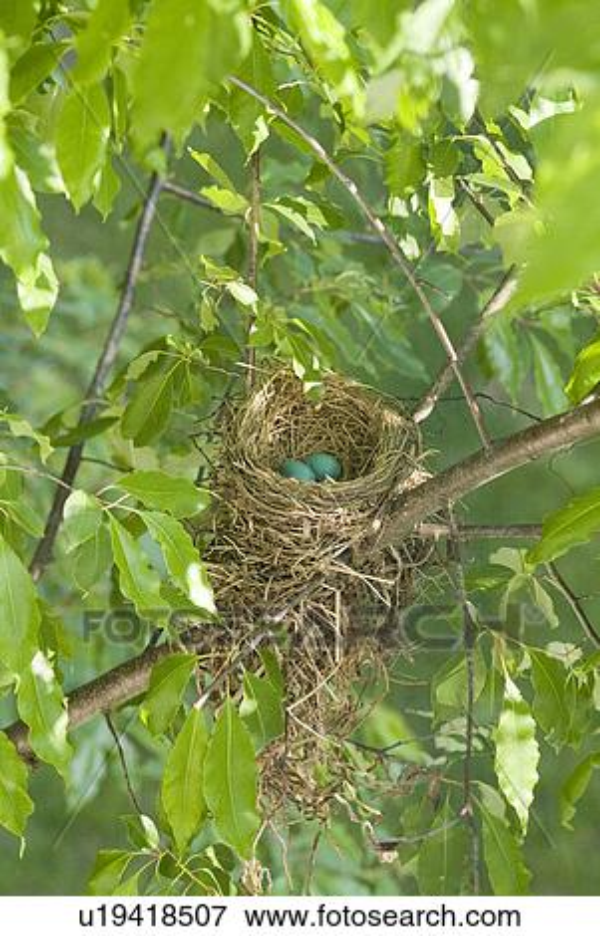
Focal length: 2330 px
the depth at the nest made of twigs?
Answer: The camera is 1.66 metres from the nest made of twigs.
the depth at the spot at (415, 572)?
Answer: The camera is 1.69 metres from the spot at (415, 572).
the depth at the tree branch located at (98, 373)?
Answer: The camera is 1.99 metres from the tree branch located at (98, 373).
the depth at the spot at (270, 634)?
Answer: The camera is 1.61 metres from the spot at (270, 634).
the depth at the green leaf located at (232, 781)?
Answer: The camera is 1.50 metres from the green leaf located at (232, 781).
